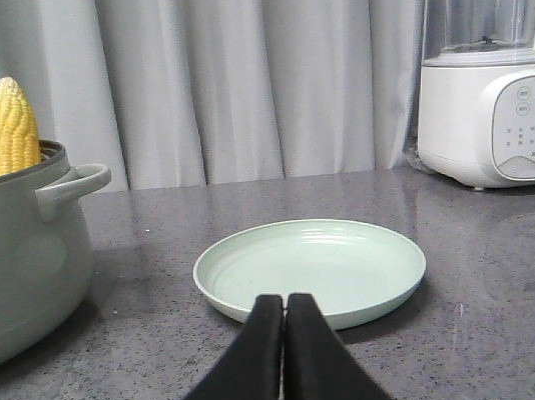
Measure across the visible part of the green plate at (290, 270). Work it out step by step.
Actual span ≈ 19.4 cm
Opposite edges: (196, 263), (420, 280)
Apparent span = √((420 − 196)² + (280 − 263)²) = 225 px
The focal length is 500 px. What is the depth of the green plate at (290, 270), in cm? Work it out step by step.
Distance from the camera = focal length × actual span ÷ apparent span = 500 × 19.4 ÷ 225 = 43.1 cm
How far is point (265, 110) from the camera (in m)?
0.796
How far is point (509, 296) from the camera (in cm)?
41.4
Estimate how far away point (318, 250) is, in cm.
50.0
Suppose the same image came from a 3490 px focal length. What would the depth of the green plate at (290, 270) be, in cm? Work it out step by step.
Distance from the camera = focal length × actual span ÷ apparent span = 3490 × 19.4 ÷ 225 = 300.9 cm
